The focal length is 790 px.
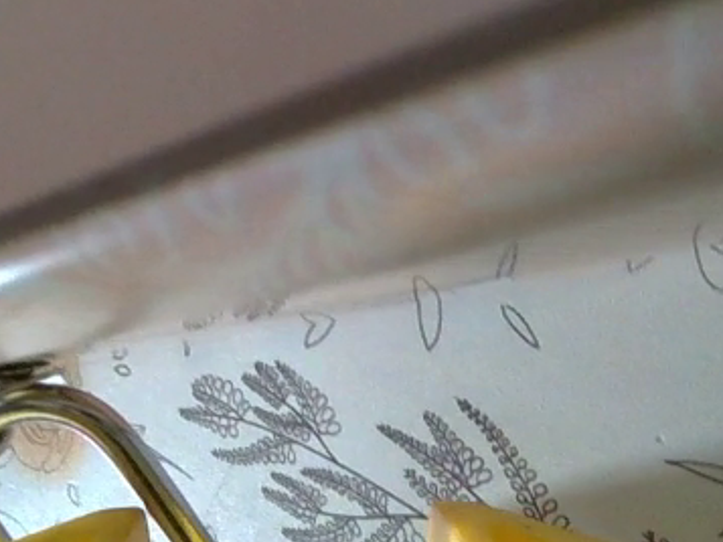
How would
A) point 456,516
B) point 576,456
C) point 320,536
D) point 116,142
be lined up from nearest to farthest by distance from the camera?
point 116,142 < point 456,516 < point 576,456 < point 320,536

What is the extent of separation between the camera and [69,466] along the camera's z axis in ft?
0.52

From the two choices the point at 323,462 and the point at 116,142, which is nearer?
the point at 116,142

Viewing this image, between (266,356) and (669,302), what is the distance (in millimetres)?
64

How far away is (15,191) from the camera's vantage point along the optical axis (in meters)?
0.04

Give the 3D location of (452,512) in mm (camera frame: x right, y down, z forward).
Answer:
(10, 26, 88)

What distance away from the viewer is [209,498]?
5.48 inches

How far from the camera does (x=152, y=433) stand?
0.15 m

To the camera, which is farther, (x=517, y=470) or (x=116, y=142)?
(x=517, y=470)

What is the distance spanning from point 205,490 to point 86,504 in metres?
0.03

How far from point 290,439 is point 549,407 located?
1.72 inches

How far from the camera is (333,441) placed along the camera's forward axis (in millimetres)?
126

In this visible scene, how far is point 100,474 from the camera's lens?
0.15 meters

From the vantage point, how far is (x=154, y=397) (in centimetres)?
14.7

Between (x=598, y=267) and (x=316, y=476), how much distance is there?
55 millimetres

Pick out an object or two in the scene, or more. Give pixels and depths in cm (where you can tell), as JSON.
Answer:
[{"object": "padlock", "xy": [158, 510]}, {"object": "flowered cloth", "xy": [679, 365], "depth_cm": 10.1}]

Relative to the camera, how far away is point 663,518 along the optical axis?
4.00 inches

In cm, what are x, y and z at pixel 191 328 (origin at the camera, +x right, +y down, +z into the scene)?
(-3.1, 1.1, 14.3)
